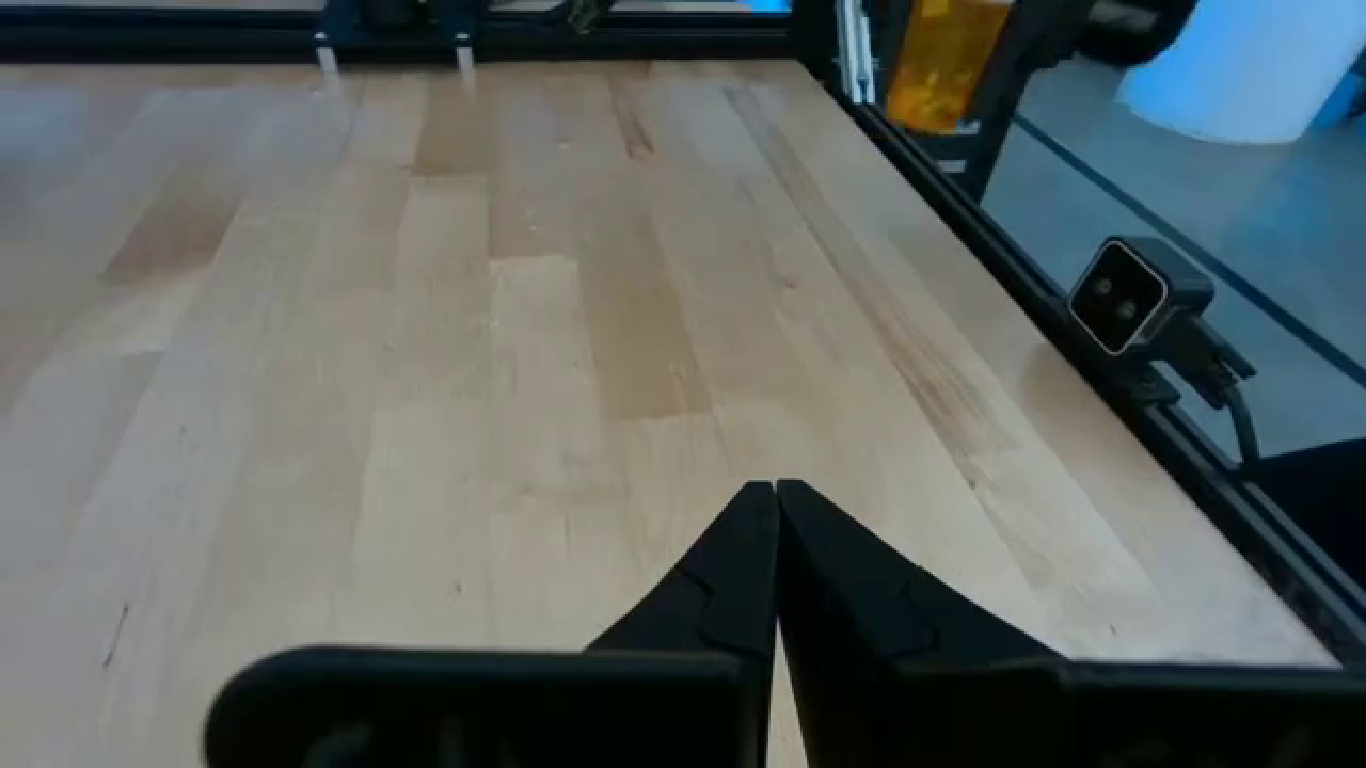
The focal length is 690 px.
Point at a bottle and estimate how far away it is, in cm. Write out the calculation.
Pixel: (935, 75)
Edge pixels: (901, 47), (982, 71)
Size in pixels = √((982 − 901)² + (71 − 47)²) = 84 px
True size ≈ 4.1 cm
Distance from the camera = focal length × true size ÷ size in pixels = 690 × 4.1 ÷ 84 = 33.7 cm
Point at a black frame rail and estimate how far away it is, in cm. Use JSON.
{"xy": [1268, 534], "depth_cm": 27.0}
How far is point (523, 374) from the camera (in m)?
0.31
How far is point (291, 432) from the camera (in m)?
0.28
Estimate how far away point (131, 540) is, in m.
0.24
